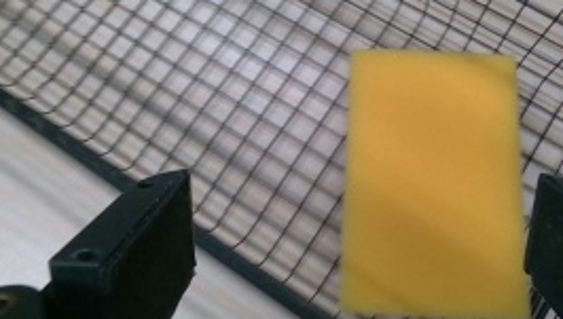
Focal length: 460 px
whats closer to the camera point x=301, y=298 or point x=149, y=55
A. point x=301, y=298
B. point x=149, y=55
A
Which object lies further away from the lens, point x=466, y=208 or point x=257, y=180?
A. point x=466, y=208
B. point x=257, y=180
B
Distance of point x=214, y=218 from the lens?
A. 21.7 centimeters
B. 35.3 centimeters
A
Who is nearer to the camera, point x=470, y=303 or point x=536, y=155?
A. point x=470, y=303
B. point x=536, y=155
A
